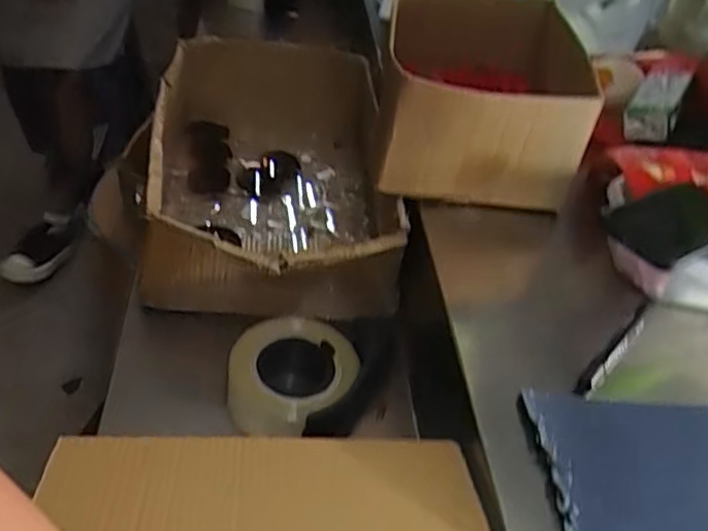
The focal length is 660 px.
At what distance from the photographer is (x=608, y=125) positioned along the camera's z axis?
2.914 feet

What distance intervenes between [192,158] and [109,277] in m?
0.897

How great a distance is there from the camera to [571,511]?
0.438m

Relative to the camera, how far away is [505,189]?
69.9 cm

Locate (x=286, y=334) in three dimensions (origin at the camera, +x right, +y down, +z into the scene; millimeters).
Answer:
(-66, 67, 649)

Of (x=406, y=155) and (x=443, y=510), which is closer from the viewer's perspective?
(x=443, y=510)

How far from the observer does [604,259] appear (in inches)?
29.03

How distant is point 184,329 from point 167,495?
303 mm

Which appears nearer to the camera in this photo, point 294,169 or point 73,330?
point 294,169

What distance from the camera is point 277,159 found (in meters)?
1.000

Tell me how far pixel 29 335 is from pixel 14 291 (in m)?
0.139

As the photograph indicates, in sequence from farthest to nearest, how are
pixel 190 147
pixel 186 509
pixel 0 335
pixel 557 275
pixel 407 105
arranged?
pixel 0 335 > pixel 190 147 > pixel 557 275 > pixel 407 105 > pixel 186 509

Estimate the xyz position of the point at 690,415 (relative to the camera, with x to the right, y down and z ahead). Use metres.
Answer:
(0.268, 0.119, 0.525)

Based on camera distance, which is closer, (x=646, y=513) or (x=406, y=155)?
(x=646, y=513)

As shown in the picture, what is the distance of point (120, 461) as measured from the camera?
1.495ft

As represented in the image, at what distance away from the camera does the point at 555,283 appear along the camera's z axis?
76.3 cm

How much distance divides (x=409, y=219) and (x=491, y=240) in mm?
109

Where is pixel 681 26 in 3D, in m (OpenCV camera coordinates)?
(0.510, -0.372, 1.027)

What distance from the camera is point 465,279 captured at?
77.9 cm

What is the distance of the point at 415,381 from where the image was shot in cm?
76.5

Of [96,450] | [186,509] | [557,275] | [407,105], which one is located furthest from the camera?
[557,275]

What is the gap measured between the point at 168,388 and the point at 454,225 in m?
0.363

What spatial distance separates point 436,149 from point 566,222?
17.9cm
